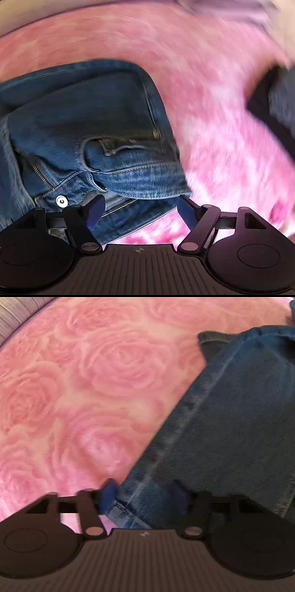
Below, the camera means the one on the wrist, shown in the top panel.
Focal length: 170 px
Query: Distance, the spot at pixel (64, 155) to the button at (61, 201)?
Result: around 2.2 in
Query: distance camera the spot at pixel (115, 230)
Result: around 7.1 in
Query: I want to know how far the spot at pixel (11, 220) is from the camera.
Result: around 6.3 in
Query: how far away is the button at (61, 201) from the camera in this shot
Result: around 7.2 in
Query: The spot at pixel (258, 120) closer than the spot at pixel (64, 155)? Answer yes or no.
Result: no
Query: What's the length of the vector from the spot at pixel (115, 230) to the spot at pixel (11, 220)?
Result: around 5.9 in
